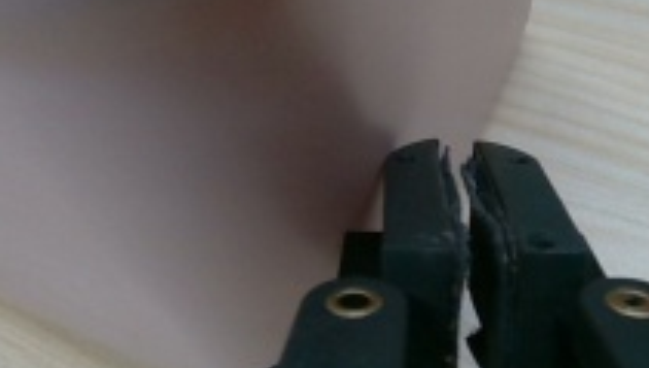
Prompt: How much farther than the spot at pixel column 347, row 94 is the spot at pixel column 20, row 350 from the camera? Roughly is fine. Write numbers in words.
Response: Eighty-seven millimetres

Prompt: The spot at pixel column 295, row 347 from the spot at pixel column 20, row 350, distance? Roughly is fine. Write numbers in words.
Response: One hundred twenty-seven millimetres

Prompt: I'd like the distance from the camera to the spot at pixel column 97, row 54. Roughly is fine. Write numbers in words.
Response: Sixty-four millimetres

